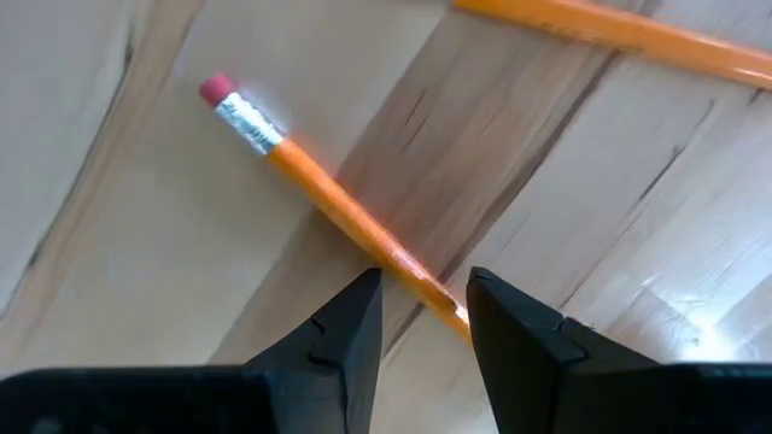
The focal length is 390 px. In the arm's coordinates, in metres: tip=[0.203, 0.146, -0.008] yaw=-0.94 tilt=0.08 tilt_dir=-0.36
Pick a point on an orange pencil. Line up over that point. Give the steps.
Orange pencil: at (350, 216)
Going straight down, the gripper lands at: (432, 285)
Gap right in the image ≈ -0.022 m
Gap up in the image ≈ 0.021 m
Image right, in the arm's axes = (cos(yaw), sin(yaw)) = (cos(-0.94), sin(-0.94)) = (0.590, -0.808)
Image up, in the arm's axes = (-sin(yaw), cos(yaw)) = (0.808, 0.590)
Move = gap right × image right + gap up × image up = -0.022 × (0.590, -0.808) + 0.021 × (0.808, 0.590) = (0.004, 0.030) m
New position = tip + move = (0.203, 0.146) + (0.004, 0.030) = (0.207, 0.176) m
Distance to move = √(0.004² + 0.030²) = 0.030 m
Lined up before the move (within 0.02 m)? 0.030 ≥ 0.02, so no
